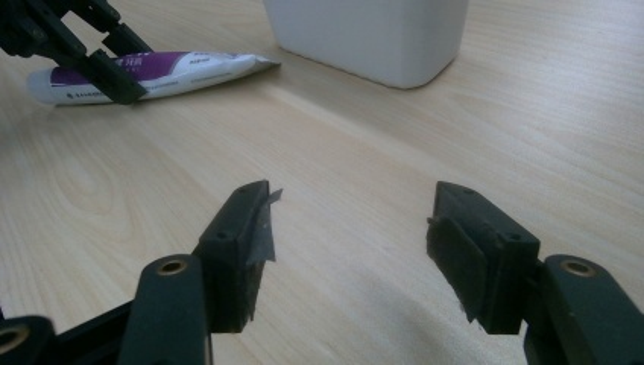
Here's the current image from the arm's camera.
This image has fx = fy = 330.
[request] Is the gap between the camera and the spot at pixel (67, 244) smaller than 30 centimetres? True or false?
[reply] true
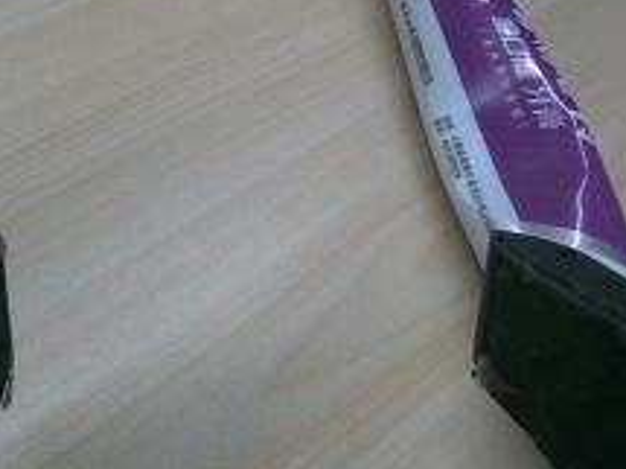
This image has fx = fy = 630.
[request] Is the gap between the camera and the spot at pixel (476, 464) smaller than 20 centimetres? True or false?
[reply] true
